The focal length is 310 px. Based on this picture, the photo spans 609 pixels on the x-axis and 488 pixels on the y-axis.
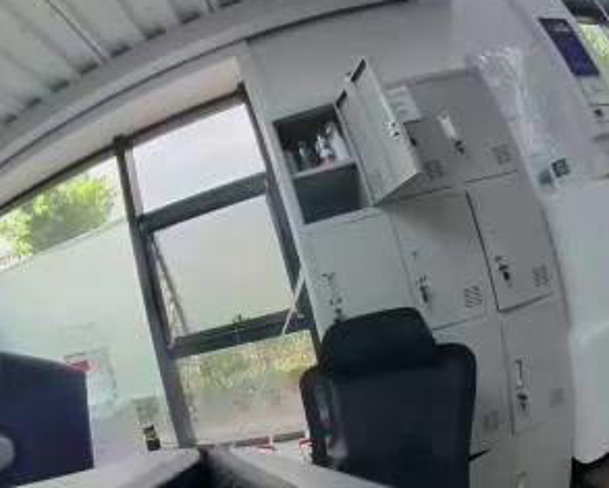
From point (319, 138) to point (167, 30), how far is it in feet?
4.394

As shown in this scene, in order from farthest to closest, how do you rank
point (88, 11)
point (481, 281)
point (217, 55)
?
point (217, 55)
point (88, 11)
point (481, 281)

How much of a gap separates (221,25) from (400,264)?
1705mm

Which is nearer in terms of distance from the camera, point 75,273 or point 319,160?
point 319,160

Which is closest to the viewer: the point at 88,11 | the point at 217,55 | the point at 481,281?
the point at 481,281

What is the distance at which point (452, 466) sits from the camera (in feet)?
2.429

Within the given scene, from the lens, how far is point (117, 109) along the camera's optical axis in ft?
5.757

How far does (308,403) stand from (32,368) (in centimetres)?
97.5

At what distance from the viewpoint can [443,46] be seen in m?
1.824

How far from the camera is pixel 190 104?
2.044 meters

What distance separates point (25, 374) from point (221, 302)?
5.976 ft

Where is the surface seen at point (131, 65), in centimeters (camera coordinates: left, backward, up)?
(99.1, -168.0, 117.5)

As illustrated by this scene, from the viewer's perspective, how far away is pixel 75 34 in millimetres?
1410

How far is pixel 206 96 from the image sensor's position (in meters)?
2.039

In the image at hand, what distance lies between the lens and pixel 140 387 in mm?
1717

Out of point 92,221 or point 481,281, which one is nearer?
point 481,281

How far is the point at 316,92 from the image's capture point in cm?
177.9

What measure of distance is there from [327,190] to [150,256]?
1223 mm

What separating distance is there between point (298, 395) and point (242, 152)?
1.586m

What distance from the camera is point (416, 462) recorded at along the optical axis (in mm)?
785

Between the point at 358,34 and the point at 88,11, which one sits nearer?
the point at 88,11

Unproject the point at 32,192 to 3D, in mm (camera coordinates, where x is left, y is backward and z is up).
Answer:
(2182, -1972, 530)

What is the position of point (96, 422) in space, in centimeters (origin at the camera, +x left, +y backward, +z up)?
(96.0, -112.7, -86.3)
